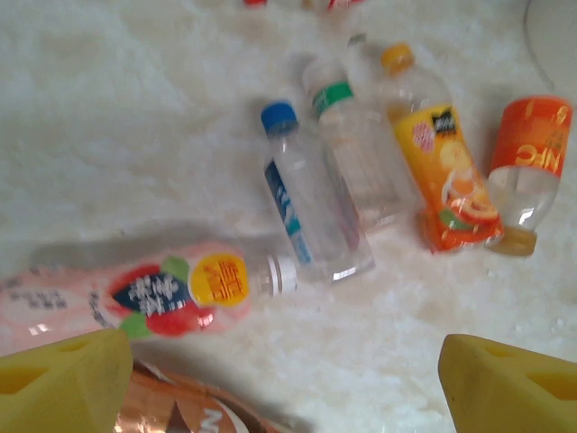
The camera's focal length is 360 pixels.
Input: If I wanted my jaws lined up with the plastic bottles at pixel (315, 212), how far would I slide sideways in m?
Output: right 0.025
